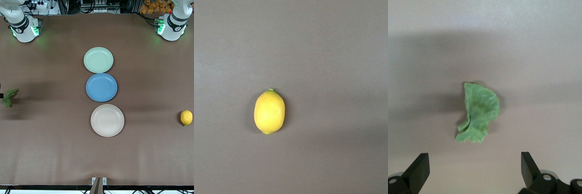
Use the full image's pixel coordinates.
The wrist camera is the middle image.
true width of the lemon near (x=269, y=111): 63 millimetres.
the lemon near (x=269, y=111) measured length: 91 millimetres.
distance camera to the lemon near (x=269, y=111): 522 millimetres.
